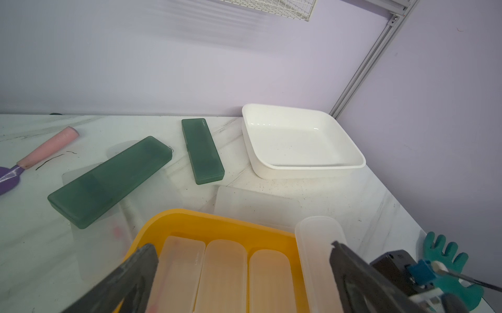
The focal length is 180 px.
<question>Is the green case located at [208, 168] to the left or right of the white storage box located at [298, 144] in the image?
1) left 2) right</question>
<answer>1</answer>
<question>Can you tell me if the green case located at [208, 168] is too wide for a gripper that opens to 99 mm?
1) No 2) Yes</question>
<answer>1</answer>
